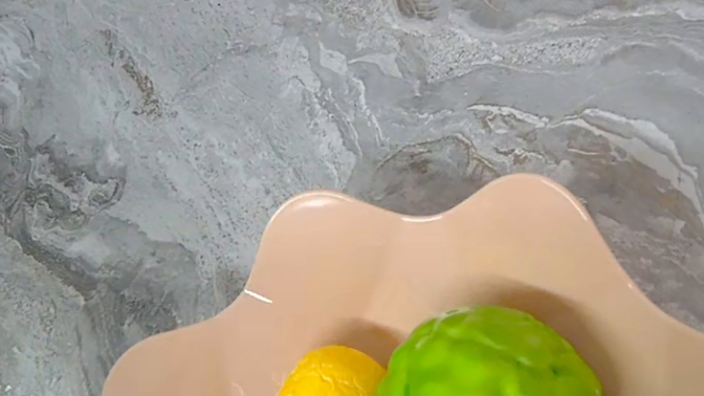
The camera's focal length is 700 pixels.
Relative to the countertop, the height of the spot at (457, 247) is 4.7 cm.
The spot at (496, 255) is 4.8 cm above the countertop.
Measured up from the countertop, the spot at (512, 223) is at 5.7 cm.
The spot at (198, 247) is 0.0 cm above the countertop.
